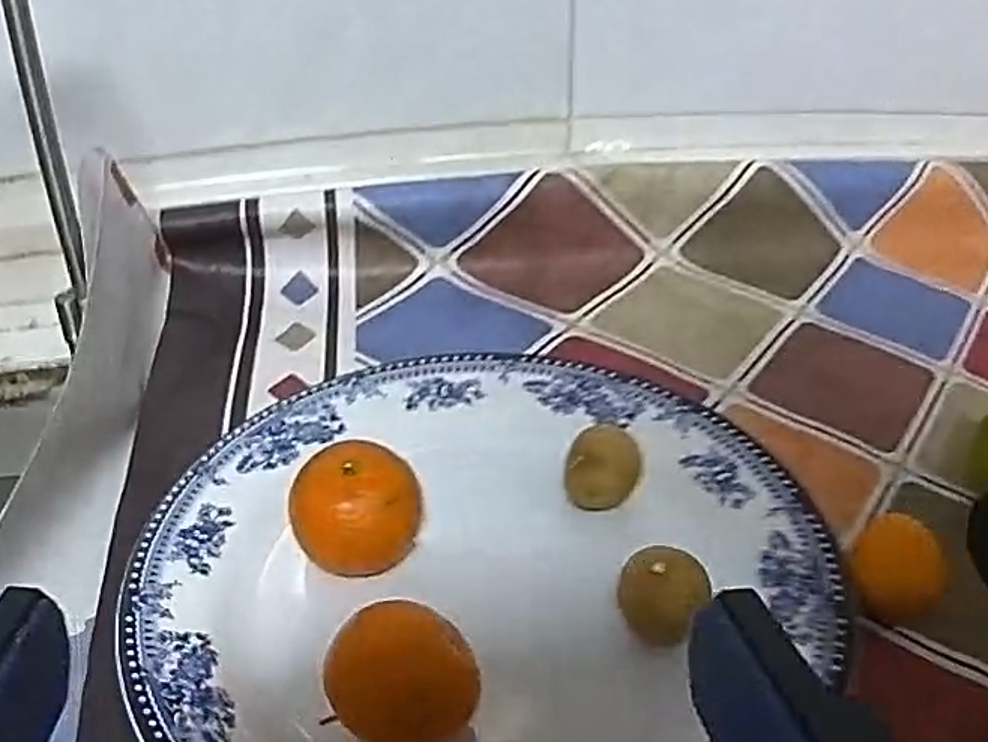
Edge to edge, the round orange citrus fruit at (401, 679) spans 4.0 centimetres.
In camera coordinates, the round orange citrus fruit at (401, 679) has a depth of 21.4 centimetres.
